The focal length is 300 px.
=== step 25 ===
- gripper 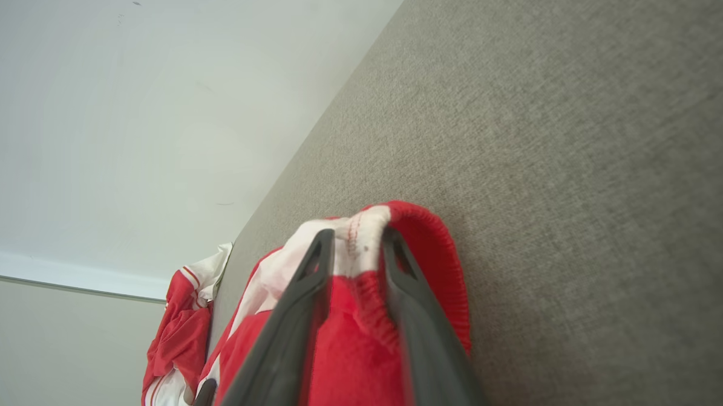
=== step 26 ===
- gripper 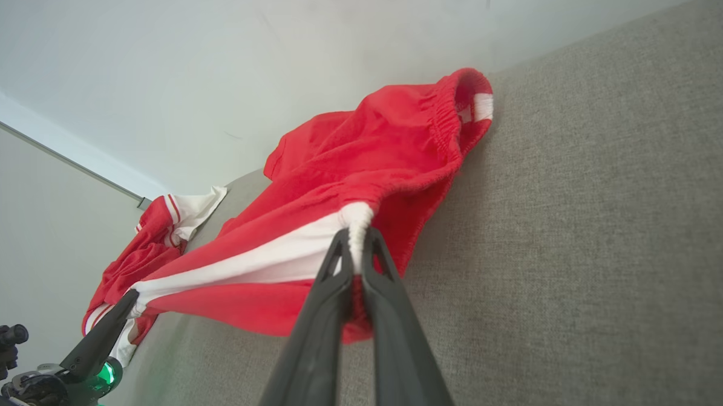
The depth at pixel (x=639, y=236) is 0.101 m.
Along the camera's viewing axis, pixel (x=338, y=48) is 0.426 m out.
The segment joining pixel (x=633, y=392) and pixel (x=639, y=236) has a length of 0.053 m.
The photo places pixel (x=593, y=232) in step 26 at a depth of 0.112 m.
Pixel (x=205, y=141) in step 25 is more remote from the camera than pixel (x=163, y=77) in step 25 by 0.100 m.
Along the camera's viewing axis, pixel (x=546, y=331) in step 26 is 0.103 m out.
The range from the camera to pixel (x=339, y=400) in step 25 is 0.103 m.
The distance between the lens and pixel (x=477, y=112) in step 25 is 0.128 m.
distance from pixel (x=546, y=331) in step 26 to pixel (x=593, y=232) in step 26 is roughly 0.043 m
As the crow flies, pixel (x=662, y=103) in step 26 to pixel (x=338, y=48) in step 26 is 0.382 m.
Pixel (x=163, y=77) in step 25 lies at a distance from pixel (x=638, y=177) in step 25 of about 0.587 m.
